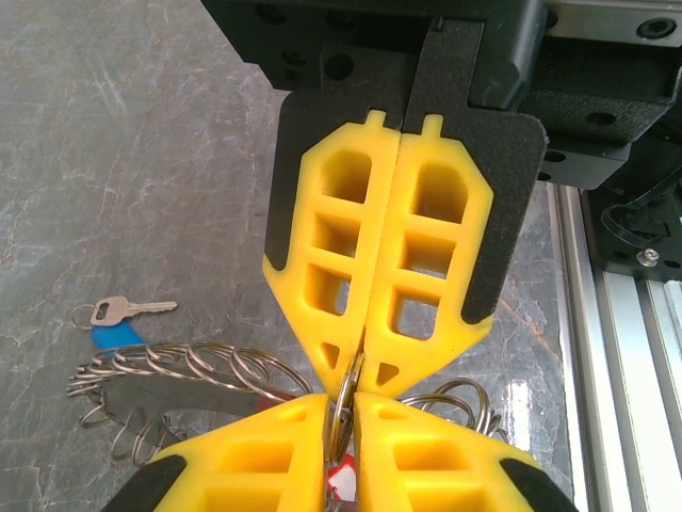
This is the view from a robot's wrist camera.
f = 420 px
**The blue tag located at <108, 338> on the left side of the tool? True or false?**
True.

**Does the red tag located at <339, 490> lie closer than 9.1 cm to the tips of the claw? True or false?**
False.

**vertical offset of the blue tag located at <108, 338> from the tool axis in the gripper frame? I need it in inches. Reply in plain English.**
In the gripper frame, the vertical correction needed to align with the blue tag located at <108, 338> is 3.5 in down.

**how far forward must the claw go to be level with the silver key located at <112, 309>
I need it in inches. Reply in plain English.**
The silver key located at <112, 309> lies ahead of the gripper tips, along the gripper axis, by 6.4 in.

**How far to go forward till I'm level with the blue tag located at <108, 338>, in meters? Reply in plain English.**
The gripper's remaining advance to be level with the blue tag located at <108, 338> is 0.144 m.

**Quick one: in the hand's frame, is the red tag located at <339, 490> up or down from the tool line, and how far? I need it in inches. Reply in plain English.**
For the arm to point straight at the red tag located at <339, 490>, its up/down shift in the tool frame is 5.0 in down.

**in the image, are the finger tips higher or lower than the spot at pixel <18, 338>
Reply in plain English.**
The finger tips are lower in the image.

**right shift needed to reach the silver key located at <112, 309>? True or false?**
False.

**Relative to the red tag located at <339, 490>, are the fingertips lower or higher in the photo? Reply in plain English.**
The fingertips are higher in the photo.

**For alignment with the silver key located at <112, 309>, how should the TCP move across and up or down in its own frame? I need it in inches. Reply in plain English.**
The alignment correction needed for the silver key located at <112, 309> in the tool frame is 6.0 in to the left and 3.2 in down.

